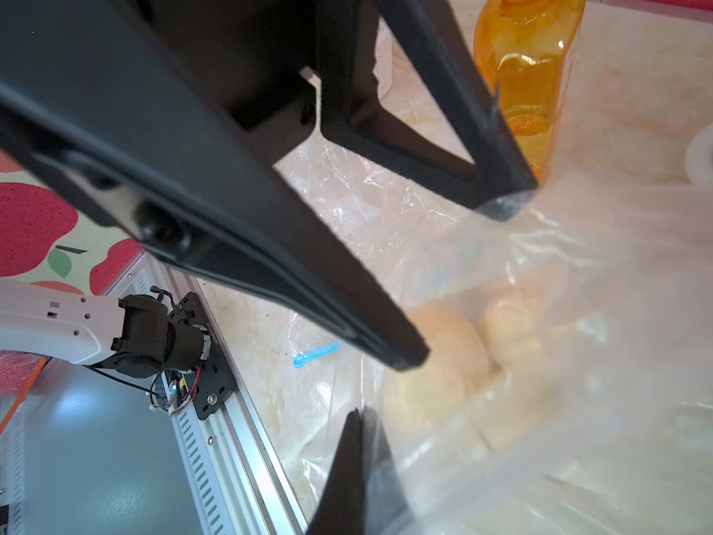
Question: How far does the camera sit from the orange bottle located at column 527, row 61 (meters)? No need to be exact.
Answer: 0.21 m

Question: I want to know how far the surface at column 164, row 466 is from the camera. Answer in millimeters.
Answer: 450 mm

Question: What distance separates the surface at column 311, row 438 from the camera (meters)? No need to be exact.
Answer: 0.38 m

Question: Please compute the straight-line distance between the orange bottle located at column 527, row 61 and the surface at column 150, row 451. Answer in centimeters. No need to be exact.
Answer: 65 cm

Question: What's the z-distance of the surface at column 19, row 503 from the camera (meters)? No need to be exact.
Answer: 0.55 m

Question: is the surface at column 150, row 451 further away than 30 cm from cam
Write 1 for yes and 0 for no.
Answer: 1

